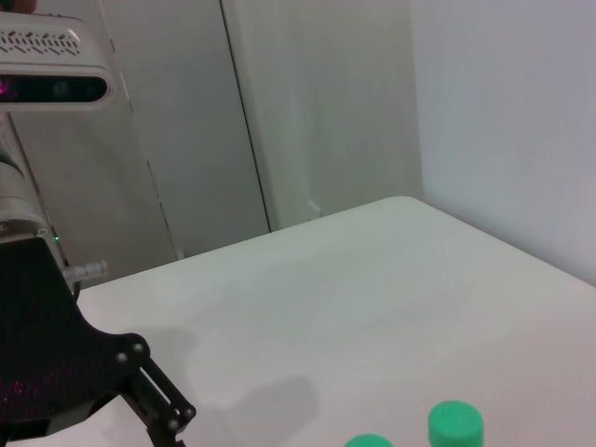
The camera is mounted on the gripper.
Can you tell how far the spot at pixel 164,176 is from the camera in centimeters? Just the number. 224.4
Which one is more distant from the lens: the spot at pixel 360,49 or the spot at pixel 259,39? spot at pixel 259,39
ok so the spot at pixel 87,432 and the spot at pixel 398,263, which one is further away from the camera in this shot spot at pixel 398,263
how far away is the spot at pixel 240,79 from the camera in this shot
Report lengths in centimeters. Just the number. 215.4
